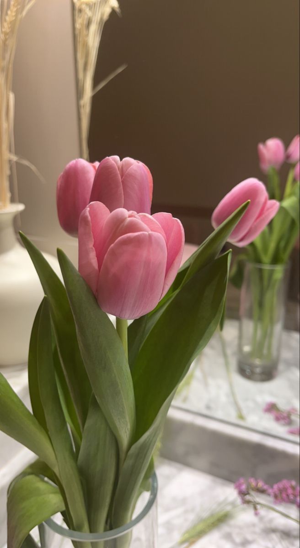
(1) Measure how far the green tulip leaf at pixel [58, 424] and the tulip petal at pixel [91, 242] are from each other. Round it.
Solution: 13 cm
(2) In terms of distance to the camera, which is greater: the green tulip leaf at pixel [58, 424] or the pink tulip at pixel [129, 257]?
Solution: The green tulip leaf.
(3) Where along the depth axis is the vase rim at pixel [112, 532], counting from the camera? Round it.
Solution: The vase rim at pixel [112, 532] sits about 43 cm away.
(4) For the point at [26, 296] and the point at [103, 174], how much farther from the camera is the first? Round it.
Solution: Just about 23 cm.
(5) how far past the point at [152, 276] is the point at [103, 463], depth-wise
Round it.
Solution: 6 cm more distance.
